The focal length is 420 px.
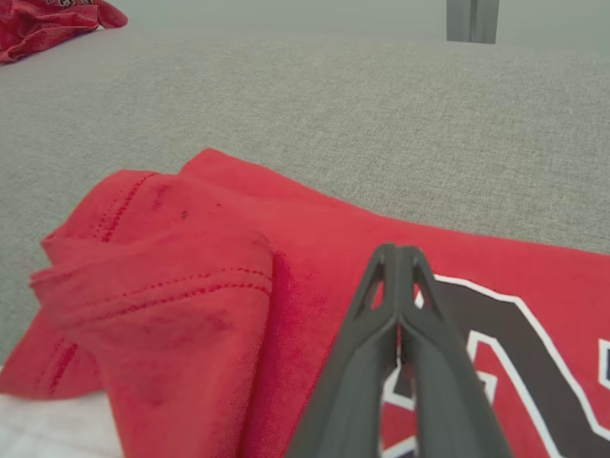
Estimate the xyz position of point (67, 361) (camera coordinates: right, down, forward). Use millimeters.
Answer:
(-78, 44, 152)

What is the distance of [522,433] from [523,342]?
2.6 cm

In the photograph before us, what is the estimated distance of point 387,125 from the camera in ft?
0.814

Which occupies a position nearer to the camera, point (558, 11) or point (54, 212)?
point (54, 212)

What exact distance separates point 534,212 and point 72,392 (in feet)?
0.626

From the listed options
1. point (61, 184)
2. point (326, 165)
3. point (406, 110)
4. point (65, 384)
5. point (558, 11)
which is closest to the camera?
point (65, 384)

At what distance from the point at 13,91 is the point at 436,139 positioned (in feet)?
1.334

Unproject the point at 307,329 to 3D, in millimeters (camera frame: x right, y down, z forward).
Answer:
(1, 30, 129)

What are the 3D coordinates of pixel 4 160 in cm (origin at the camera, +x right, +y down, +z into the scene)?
(-21.0, -4.8, 32.7)

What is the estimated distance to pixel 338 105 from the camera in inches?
10.90

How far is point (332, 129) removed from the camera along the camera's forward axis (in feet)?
0.841

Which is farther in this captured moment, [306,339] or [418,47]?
[418,47]

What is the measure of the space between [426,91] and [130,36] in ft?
1.260

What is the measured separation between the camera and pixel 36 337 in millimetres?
158

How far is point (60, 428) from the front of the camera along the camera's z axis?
5.70 inches

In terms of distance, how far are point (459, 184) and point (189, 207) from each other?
125mm

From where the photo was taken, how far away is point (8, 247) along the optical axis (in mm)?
255

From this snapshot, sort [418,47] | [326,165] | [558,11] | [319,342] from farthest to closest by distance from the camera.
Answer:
[558,11]
[418,47]
[326,165]
[319,342]

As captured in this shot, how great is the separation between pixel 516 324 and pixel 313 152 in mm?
157

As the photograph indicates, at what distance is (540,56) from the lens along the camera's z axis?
294mm

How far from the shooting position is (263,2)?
738mm

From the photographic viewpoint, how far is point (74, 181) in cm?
28.3
